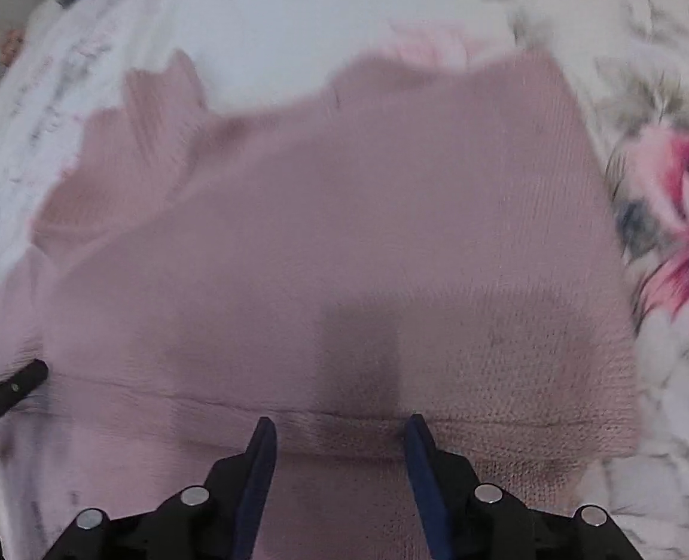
- more remote of point 462,546 and point 568,364: point 568,364
- true distance point 325,529 to point 568,364: 10.8 centimeters
- viewer distance to point 381,536: 10.9 centimeters
